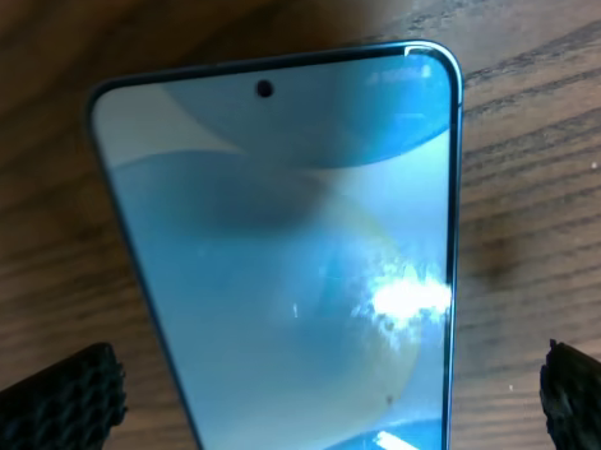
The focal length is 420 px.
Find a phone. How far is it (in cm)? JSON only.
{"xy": [281, 158], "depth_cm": 8.6}
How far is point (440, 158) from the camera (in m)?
0.087
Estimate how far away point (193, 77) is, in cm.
8.2
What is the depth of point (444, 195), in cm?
9.0
